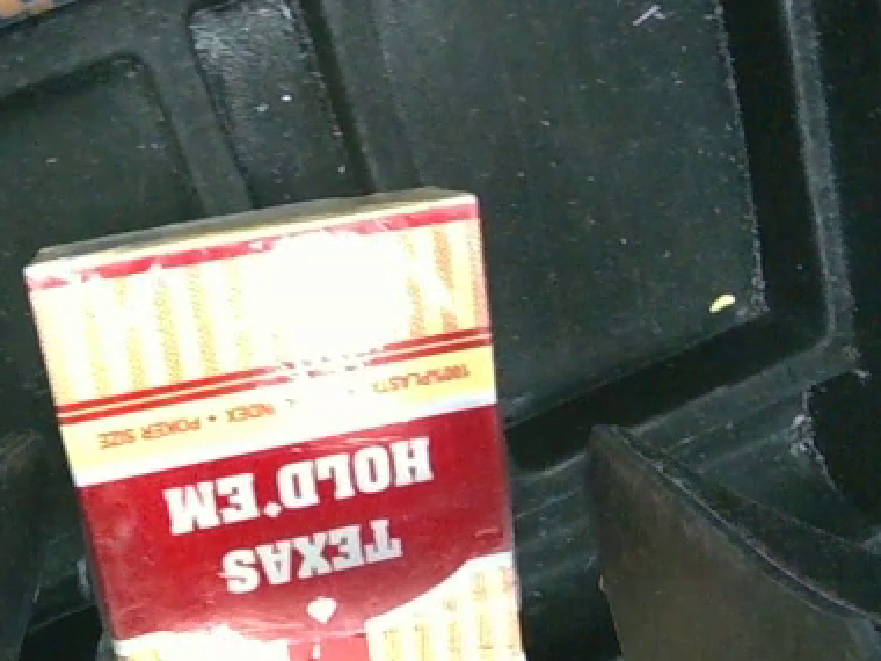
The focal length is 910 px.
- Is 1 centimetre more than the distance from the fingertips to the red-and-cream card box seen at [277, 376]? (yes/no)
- No.
